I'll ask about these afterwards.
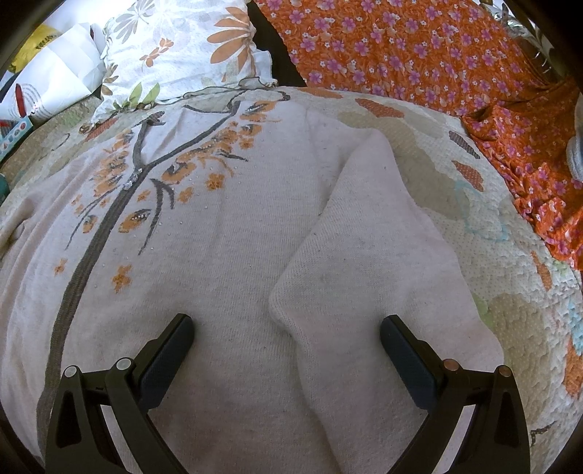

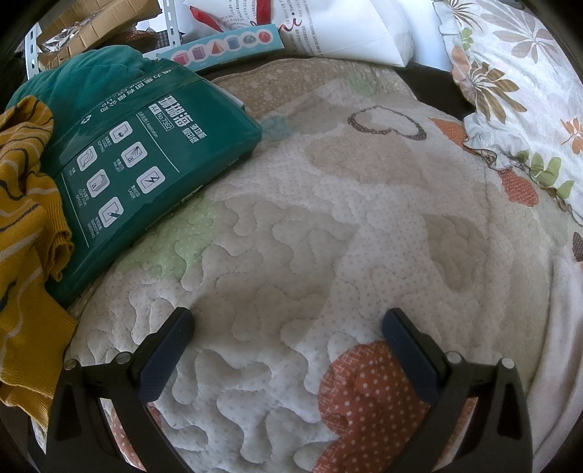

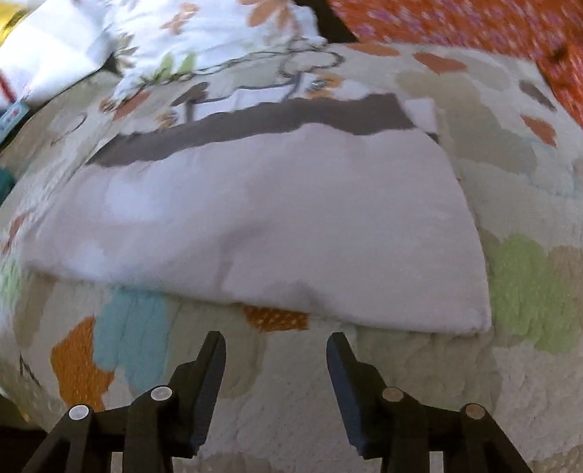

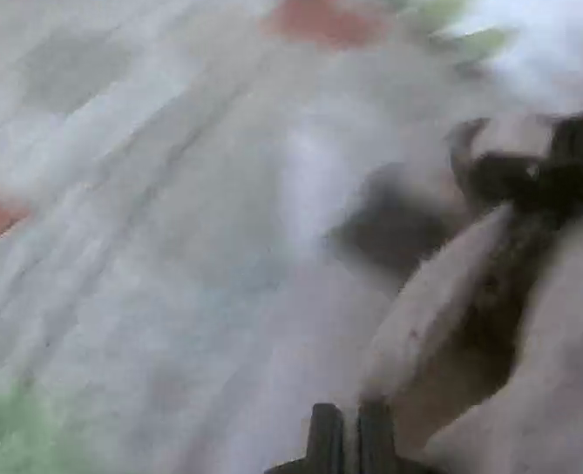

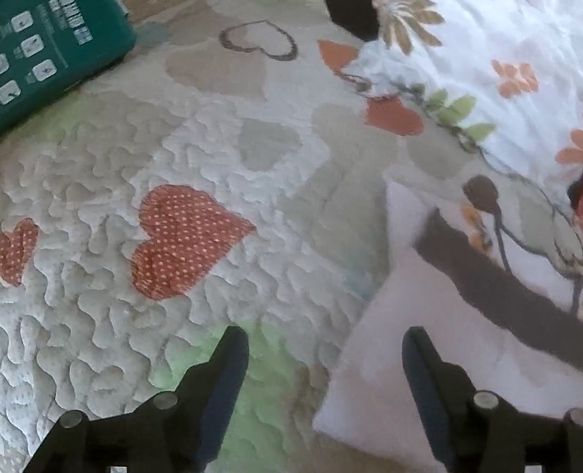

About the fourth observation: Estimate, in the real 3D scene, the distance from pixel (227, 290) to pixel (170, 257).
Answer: 2.8 cm
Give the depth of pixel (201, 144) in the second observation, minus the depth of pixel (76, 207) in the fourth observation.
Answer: -5.5 cm
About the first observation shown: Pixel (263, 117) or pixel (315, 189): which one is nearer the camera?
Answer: Pixel (315, 189)
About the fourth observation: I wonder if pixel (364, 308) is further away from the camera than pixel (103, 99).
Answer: No
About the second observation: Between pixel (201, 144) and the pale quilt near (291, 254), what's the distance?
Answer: 11.8 cm
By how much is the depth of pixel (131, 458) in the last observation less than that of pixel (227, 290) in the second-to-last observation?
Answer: 17.5 cm
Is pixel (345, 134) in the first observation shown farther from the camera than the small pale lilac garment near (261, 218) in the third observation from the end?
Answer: Yes
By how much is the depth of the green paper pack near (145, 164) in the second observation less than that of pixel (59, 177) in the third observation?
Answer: 21.5 cm
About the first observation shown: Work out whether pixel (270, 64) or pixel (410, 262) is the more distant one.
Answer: Pixel (270, 64)
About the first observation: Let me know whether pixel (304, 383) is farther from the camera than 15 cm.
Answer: No
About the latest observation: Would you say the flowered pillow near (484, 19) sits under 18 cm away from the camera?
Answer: No
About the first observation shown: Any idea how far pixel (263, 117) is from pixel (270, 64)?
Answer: 25.5 cm
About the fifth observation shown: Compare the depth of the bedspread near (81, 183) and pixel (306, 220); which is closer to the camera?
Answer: The bedspread near (81, 183)
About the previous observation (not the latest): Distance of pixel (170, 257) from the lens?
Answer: 22.7 cm
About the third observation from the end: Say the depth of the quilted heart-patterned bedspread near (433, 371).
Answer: 12.8 cm
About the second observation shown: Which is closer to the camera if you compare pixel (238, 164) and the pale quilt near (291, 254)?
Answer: The pale quilt near (291, 254)
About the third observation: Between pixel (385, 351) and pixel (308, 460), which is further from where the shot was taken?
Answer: Pixel (385, 351)
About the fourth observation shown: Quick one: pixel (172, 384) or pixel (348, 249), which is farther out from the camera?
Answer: Pixel (348, 249)
